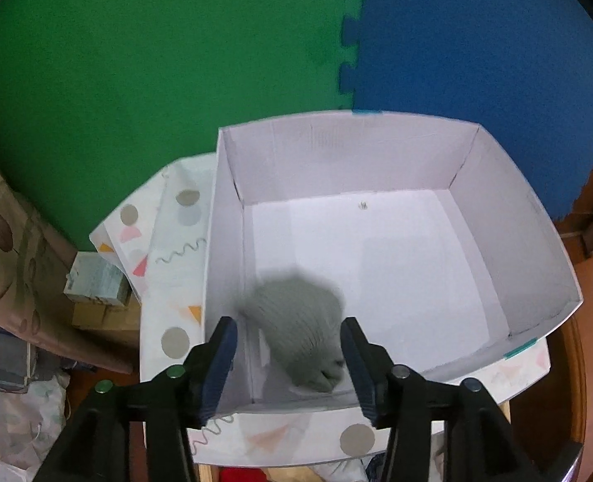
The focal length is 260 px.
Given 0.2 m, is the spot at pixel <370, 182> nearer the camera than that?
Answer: nope
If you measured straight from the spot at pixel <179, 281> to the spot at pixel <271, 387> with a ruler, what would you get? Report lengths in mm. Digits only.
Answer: 143
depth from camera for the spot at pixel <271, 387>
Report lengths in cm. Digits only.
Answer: 19.2
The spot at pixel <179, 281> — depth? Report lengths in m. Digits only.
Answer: 0.246
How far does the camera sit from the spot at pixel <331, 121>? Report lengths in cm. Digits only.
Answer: 22.2
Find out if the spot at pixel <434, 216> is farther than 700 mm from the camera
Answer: nope
